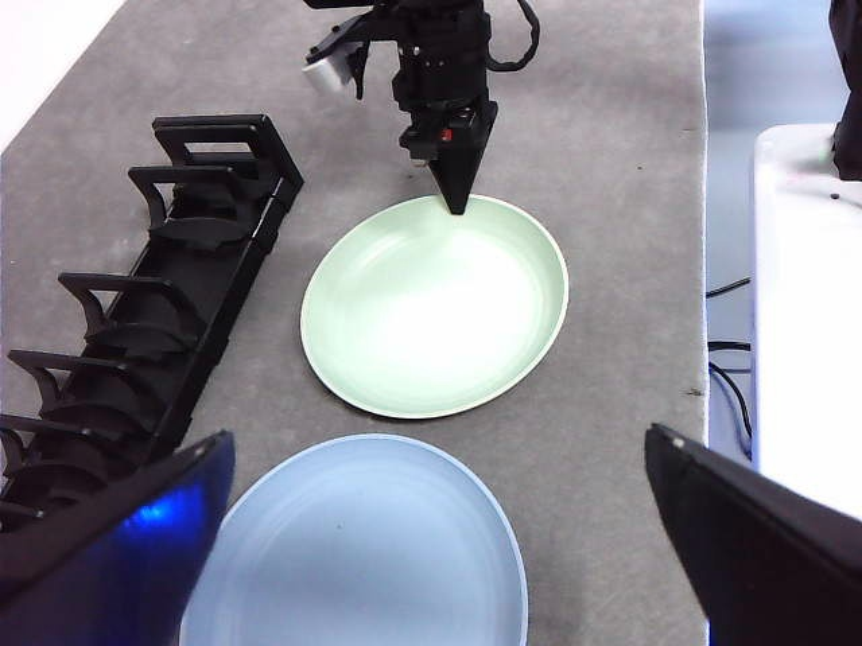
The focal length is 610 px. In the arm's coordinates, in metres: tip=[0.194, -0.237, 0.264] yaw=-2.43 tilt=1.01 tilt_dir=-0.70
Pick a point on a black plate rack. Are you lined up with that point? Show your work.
Black plate rack: at (150, 310)
Spot straight below the gripper: (564, 643)
Error right in the image ≈ -0.302 m
Error up in the image ≈ 0.255 m
Image right, in the arm's axes = (cos(yaw), sin(yaw)) = (cos(-2.43), sin(-2.43)) = (-0.757, -0.653)
Image up, in the arm's axes = (-sin(yaw), cos(yaw)) = (0.653, -0.757)
Move = error right × image right + error up × image up = -0.302 × (-0.757, -0.653) + 0.255 × (0.653, -0.757) = (0.395, 0.004) m
New position = tip + move = (0.194, -0.237) + (0.395, 0.004) = (0.589, -0.233) m
Distance to move = √(0.395² + 0.004²) = 0.395 m
Lined up (within 0.02 m)? 0.395 ≥ 0.02, so no
